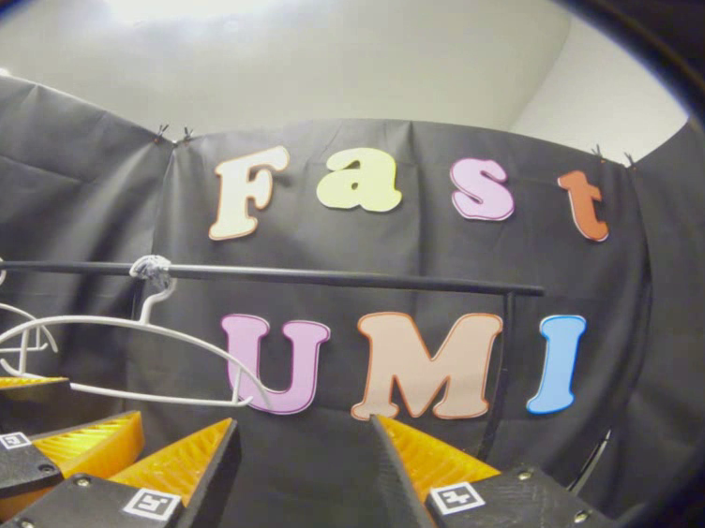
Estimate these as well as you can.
distance from the black post seen at (506, 332) to the rail seen at (307, 278) is roughly 27 cm
distance from point (176, 372) to point (272, 110) is roughly 131 cm
distance from point (503, 446) to point (415, 400) is roughly 31 cm
distance from point (145, 419) to point (232, 369) is roughly 38 cm
Measured from the camera, the farther of the rail seen at (307, 278) and point (145, 419) is point (145, 419).
